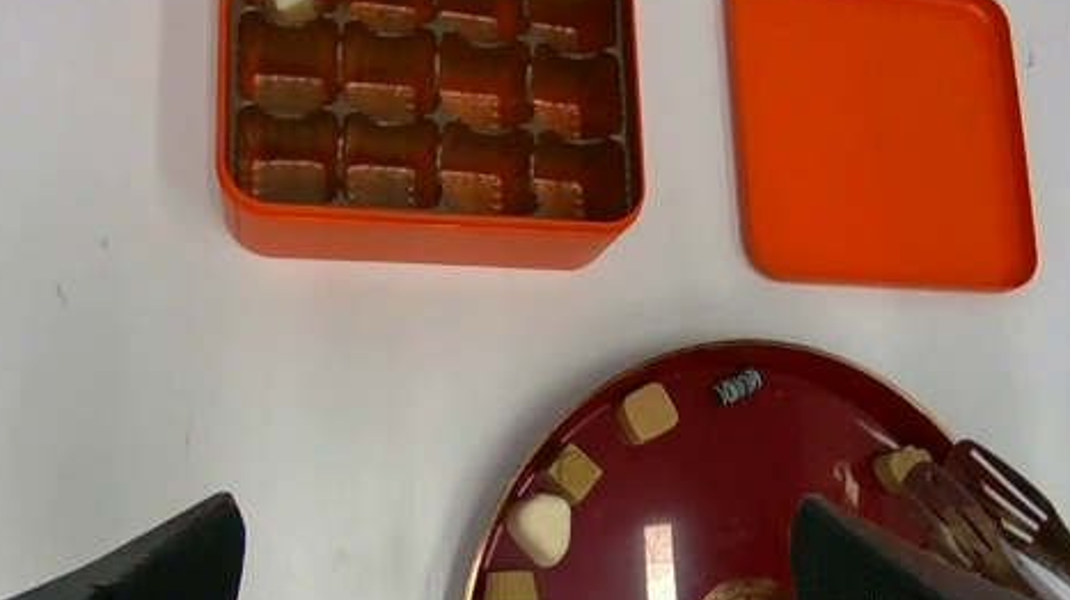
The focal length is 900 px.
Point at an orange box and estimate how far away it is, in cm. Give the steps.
Location: (450, 115)
Edge pixels: (218, 64), (635, 64)
Span in pixels = 635 - 218 = 417 px
Actual span ≈ 18.4 cm
Depth = focal length * actual span / span in pixels = 900 * 18.4 / 417 = 39.7 cm
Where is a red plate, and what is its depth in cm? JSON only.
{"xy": [683, 516], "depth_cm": 44.1}
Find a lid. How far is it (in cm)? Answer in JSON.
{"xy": [883, 161], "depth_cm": 50.8}
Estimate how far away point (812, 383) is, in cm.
46.7
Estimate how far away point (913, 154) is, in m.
0.51
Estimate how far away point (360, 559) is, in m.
0.40
